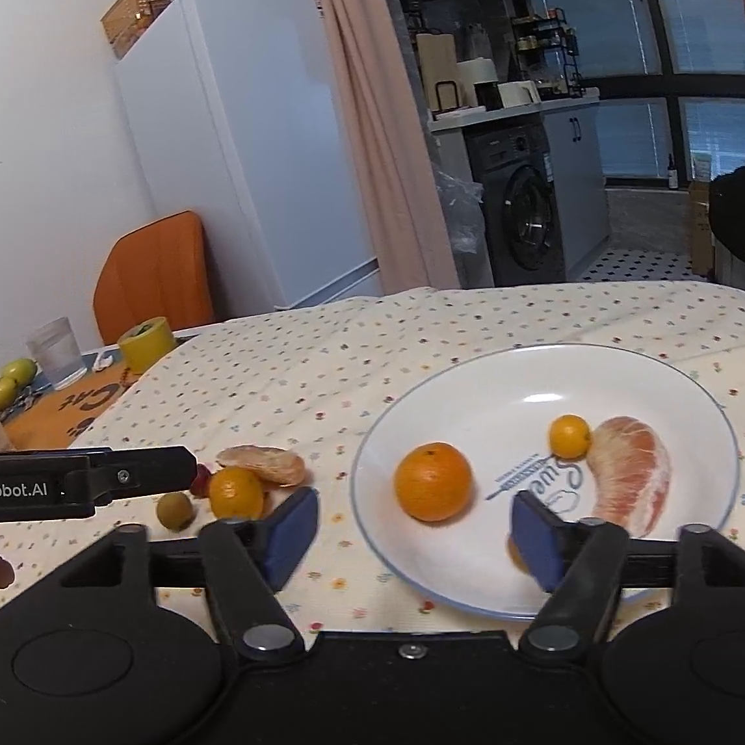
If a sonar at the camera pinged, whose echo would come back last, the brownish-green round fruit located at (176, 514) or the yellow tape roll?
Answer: the yellow tape roll
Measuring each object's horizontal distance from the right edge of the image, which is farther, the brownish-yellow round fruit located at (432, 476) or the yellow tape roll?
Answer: the yellow tape roll
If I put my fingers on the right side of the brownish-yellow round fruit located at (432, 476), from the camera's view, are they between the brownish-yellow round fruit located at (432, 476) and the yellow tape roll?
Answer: no
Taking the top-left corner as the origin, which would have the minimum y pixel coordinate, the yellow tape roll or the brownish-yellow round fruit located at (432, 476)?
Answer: the yellow tape roll
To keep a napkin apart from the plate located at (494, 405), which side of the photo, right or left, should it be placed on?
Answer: left
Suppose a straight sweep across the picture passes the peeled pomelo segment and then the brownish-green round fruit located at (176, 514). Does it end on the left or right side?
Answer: left
